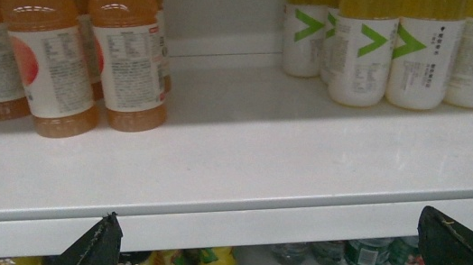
### The green label at pixel [366, 258]: still ahead of the fingertips after they advance 20 cm in the direction they face? (Y/N)
Y

### how much sideways and how much vertical for the gripper to target the green label at pixel [366, 258]
Use centimetres. Round it.
17 cm to the right, 31 cm down

### How deep is the green arrow at pixel [412, 45] relative to the fingertips, in the gripper's pointing direction? Use centimetres. Round it.
~30 cm

